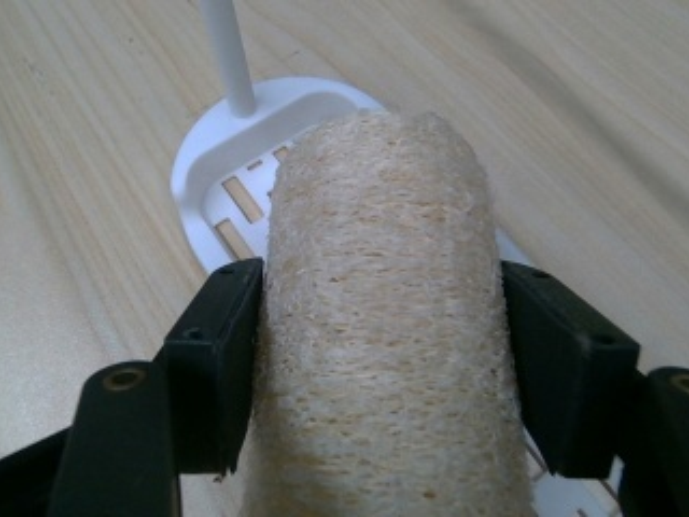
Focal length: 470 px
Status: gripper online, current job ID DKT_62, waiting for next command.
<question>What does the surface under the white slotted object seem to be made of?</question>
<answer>It seems to be made of light-coloured wood, or something with a wood-grain finish.</answer>
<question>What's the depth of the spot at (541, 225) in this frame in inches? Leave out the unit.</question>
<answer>5.5</answer>
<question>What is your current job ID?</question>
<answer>My current job ID is DKT_62.</answer>
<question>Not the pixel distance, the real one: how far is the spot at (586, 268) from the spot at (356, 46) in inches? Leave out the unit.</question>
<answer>4.1</answer>
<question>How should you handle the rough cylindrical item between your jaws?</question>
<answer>Grip it firmly enough that it doesn't slip, but gently enough that you don't crush it.</answer>
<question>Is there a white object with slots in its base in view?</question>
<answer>Yes, there is.</answer>
